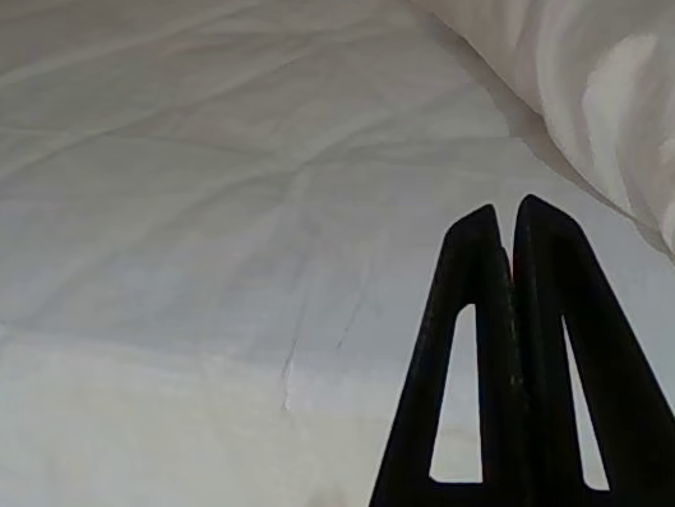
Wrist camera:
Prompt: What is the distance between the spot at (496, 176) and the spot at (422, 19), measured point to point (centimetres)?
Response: 19.9

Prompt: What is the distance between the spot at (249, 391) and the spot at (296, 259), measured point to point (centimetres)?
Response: 7.7

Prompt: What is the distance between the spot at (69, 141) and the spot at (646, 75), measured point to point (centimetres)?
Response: 36.0

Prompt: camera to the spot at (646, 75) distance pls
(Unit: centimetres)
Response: 41.9

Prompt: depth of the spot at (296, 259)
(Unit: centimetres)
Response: 47.4

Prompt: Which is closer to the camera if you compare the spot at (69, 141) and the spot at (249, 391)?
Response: spot at (249, 391)

